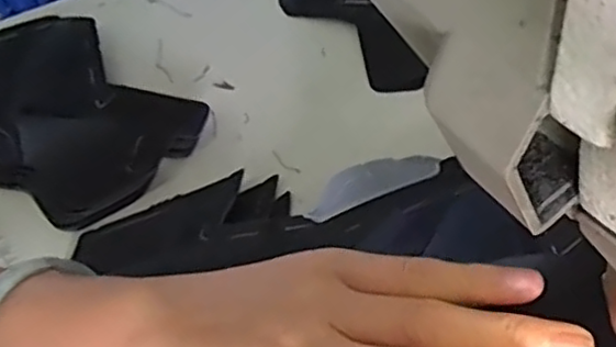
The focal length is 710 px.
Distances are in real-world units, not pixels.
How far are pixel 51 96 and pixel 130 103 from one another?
57 mm

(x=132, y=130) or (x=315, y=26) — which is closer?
(x=132, y=130)

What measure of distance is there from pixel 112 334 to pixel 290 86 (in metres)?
0.342

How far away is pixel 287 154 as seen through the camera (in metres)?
0.528

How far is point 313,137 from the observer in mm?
539

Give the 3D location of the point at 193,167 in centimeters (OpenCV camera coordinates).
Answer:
(-7.7, -0.3, 52.5)

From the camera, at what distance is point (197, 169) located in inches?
20.53

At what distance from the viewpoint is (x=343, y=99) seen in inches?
22.33

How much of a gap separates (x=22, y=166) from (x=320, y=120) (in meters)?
0.201

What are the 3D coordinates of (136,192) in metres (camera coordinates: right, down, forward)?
(-0.110, 0.014, 0.502)

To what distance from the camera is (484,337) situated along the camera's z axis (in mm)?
192

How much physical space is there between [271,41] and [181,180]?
0.559 feet

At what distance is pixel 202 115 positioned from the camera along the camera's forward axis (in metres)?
0.543

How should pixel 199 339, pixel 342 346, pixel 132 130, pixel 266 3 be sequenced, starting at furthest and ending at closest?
pixel 266 3
pixel 132 130
pixel 199 339
pixel 342 346

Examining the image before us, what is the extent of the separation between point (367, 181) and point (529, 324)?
25.9 cm

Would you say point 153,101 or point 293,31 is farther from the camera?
point 293,31

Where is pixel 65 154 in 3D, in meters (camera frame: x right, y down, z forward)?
(-0.158, -0.012, 0.515)

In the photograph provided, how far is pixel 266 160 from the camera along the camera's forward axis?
52.0 centimetres

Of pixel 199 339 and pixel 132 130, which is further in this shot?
pixel 132 130

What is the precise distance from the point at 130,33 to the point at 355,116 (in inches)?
8.07

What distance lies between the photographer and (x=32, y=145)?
0.519 metres

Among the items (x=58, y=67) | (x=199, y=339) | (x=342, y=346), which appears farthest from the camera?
(x=58, y=67)

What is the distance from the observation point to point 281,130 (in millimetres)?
547
